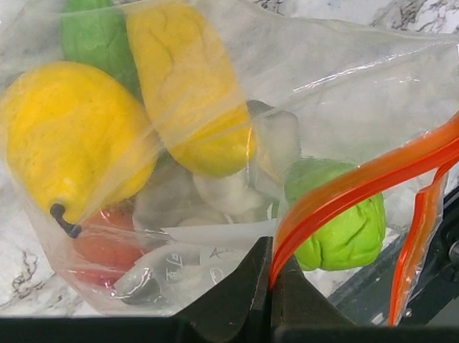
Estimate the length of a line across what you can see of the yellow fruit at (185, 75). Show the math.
Actual span: about 11.9 cm
Edges: (160, 0), (219, 176)
Apparent span = sqrt((219 - 160)^2 + (176 - 0)^2) = 186 px
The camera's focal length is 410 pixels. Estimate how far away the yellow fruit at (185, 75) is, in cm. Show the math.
Distance = focal length * actual span / apparent span = 410 * 11.9 / 186 = 26.2 cm
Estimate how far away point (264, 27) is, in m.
0.305
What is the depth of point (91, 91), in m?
0.227
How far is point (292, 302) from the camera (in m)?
0.088
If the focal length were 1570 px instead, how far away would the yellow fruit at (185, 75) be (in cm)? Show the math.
Distance = focal length * actual span / apparent span = 1570 * 11.9 / 186 = 100.4 cm
